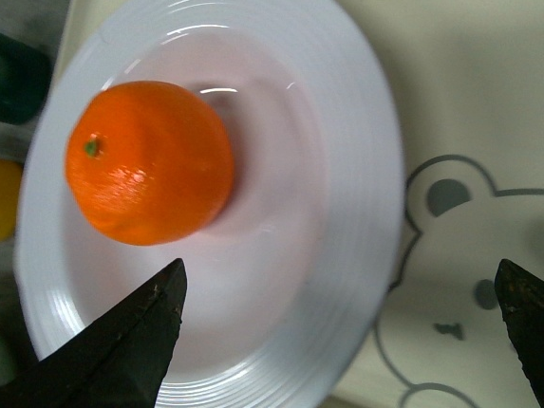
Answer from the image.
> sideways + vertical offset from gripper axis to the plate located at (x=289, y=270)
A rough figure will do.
0.01 m to the left and 0.05 m down
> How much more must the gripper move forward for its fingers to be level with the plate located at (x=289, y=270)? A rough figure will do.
0.05 m
